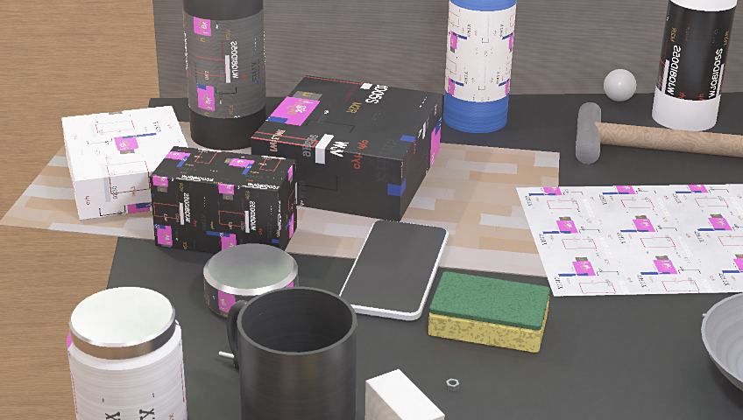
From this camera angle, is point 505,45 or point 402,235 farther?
point 505,45

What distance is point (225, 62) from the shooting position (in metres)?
1.32

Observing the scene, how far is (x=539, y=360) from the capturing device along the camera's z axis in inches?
40.76

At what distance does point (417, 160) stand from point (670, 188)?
278 millimetres

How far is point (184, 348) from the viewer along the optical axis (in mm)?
1042

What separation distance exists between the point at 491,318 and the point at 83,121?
539mm

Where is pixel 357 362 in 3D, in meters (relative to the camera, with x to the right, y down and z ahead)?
(-0.012, 0.130, 1.029)

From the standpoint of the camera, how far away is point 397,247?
117.6 centimetres

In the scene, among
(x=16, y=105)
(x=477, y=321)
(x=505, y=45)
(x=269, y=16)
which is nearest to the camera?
(x=477, y=321)

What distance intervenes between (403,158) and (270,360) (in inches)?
14.97

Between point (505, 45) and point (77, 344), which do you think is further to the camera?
point (505, 45)

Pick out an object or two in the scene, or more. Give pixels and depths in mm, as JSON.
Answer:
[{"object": "sponge", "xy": [489, 311], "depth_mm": 1045}, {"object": "phone", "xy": [395, 269], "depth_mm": 1140}]

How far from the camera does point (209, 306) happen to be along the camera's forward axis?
1088 millimetres

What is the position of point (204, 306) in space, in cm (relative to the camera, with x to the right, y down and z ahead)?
(-15.1, 8.8, 109.8)

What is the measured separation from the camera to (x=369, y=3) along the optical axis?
1.65 meters

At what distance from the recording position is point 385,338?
1.06m

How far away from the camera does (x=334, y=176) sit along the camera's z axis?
1229mm

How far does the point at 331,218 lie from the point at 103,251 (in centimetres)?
148.7
